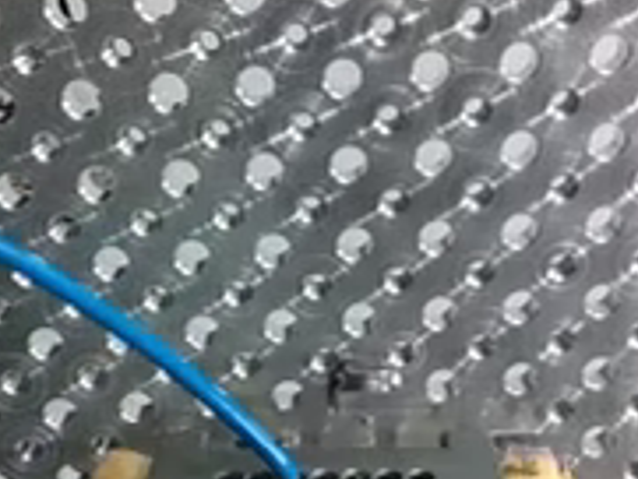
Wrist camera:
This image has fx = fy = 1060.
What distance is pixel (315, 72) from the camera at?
Approximately 26.1 centimetres.
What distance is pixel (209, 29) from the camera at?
Approximately 25.7 centimetres.
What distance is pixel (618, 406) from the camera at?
Approximately 29.2 centimetres.
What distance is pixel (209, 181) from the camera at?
Approximately 26.9 centimetres.
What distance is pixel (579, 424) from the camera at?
Approximately 29.3 centimetres.
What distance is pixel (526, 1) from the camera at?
Approximately 25.5 centimetres.
